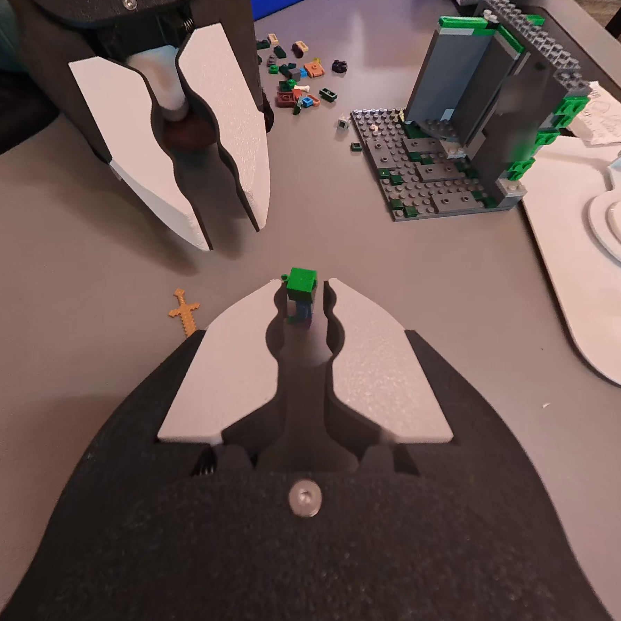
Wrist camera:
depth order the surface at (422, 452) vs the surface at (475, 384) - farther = the surface at (475, 384)
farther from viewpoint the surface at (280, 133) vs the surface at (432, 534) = the surface at (280, 133)
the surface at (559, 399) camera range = 159mm
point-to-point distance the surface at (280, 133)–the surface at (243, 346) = 218mm
